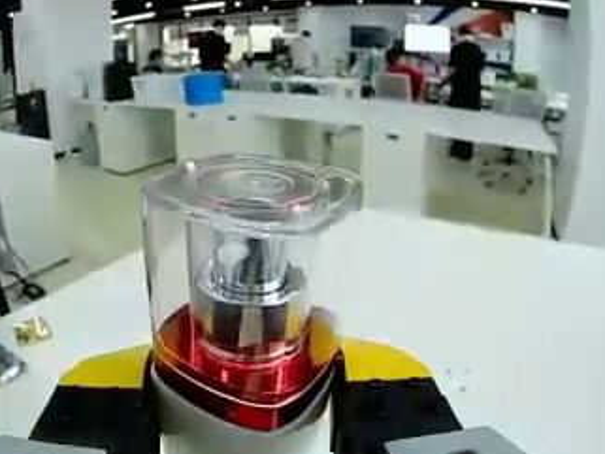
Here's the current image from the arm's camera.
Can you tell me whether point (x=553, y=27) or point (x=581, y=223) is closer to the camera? point (x=581, y=223)
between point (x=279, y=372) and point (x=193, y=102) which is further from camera point (x=193, y=102)
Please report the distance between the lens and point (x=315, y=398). 0.09 m
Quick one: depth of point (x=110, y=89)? 3.36 m
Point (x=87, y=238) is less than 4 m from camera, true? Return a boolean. true
